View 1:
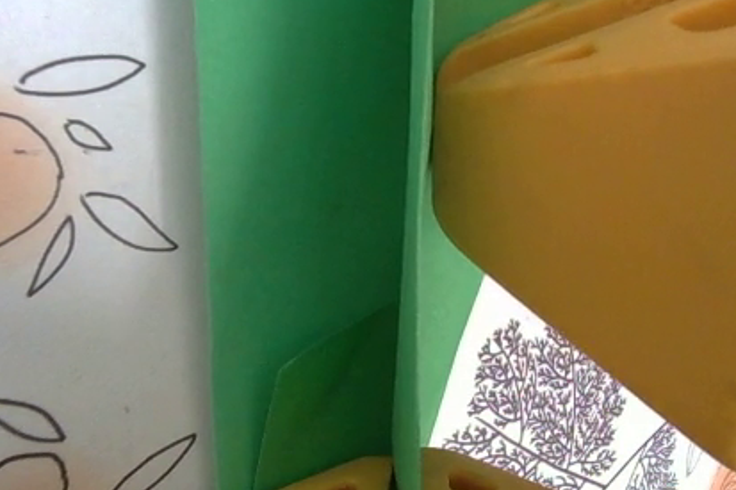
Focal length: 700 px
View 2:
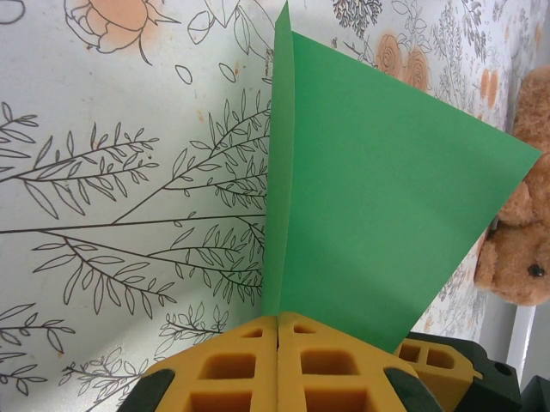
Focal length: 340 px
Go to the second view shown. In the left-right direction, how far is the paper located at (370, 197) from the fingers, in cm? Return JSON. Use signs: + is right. {"right_cm": 2.8}
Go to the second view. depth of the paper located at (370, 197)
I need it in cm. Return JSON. {"answer_cm": 10.4}
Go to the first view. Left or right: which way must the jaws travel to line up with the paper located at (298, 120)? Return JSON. {"answer": "left"}
